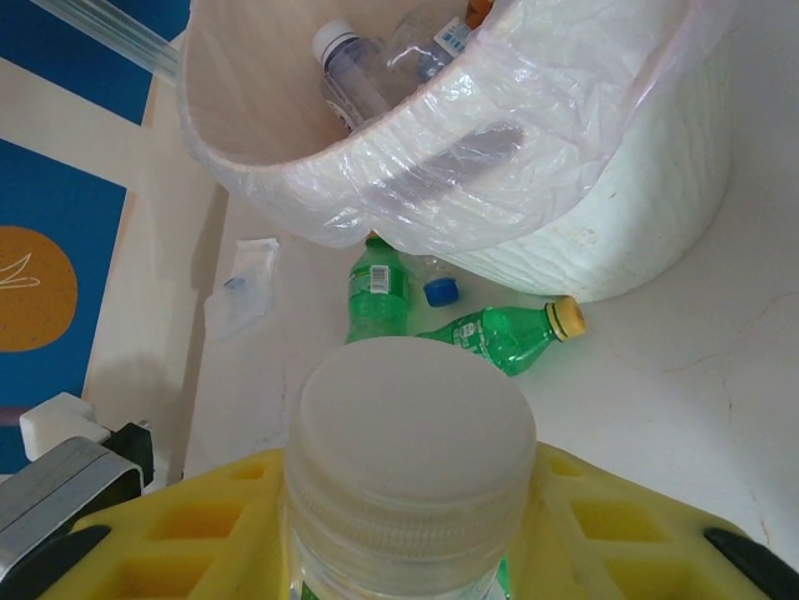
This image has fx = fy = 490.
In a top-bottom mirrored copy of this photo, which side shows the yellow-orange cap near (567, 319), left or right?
right

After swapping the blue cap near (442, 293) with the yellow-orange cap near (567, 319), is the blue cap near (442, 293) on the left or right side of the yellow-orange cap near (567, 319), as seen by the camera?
right

